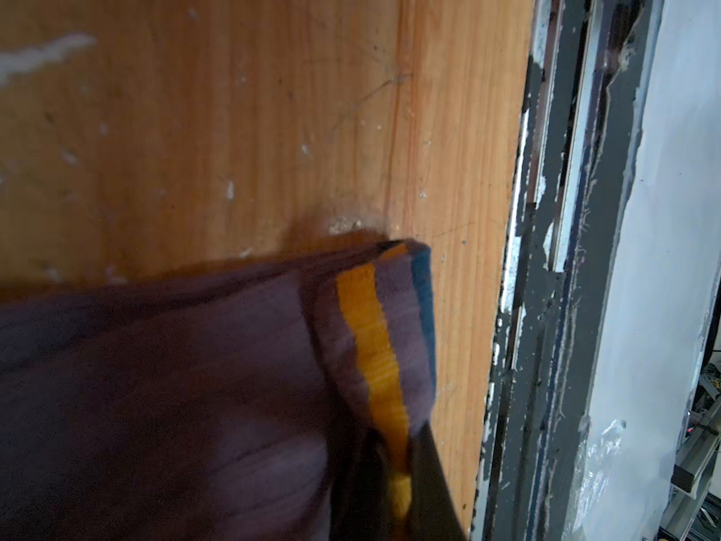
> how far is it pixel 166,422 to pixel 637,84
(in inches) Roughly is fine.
Around 11 in.
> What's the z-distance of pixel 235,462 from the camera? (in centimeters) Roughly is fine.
Around 8 cm.
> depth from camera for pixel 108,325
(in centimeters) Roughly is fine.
Around 7 cm.
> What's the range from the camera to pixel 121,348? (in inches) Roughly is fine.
Around 3 in.
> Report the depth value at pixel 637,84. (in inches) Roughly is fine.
Around 7 in.
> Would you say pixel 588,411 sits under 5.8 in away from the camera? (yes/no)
No.
